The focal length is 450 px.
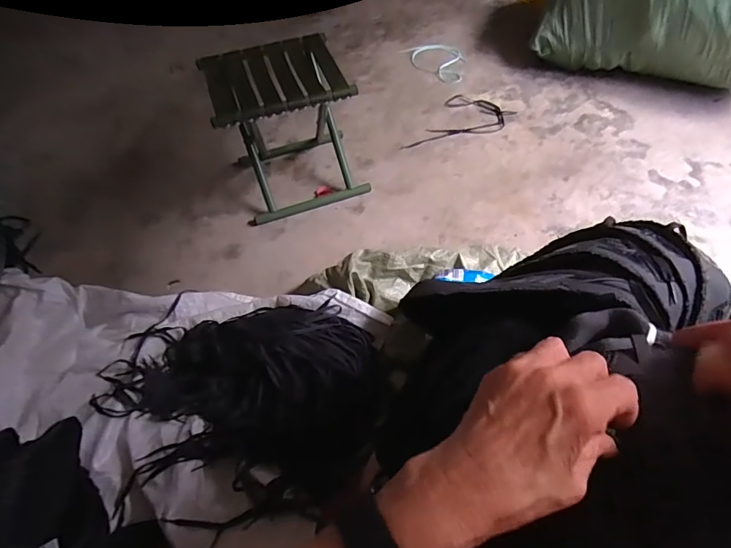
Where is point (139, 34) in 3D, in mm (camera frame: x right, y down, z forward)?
(-756, -812, 1596)

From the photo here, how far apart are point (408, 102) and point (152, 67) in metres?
0.906

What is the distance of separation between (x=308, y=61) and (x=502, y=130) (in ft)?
1.971

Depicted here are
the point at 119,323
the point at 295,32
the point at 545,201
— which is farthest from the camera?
the point at 295,32

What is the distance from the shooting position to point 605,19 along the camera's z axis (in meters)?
1.289

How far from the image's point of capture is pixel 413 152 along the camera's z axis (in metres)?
1.275

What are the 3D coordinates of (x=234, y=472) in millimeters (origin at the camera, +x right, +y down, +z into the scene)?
(-207, 321, 744)

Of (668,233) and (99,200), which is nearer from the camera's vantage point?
(668,233)

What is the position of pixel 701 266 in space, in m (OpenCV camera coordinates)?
(0.328, -0.007, 0.407)

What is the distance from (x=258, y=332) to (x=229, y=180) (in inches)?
24.28

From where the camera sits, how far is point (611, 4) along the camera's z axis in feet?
4.140

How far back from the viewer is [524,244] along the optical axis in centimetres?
105.0

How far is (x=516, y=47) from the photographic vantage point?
1.604m

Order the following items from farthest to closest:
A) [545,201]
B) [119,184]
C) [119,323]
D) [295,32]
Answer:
1. [295,32]
2. [119,184]
3. [545,201]
4. [119,323]

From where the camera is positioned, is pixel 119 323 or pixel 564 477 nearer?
pixel 564 477

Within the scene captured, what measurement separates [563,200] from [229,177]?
90.6 cm

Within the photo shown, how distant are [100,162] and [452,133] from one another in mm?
985

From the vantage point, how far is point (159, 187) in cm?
126.8

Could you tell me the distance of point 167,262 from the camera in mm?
1119

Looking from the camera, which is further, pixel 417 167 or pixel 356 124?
pixel 356 124

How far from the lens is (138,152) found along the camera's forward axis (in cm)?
132.9

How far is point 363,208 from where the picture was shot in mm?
1177

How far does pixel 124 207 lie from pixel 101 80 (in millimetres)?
557
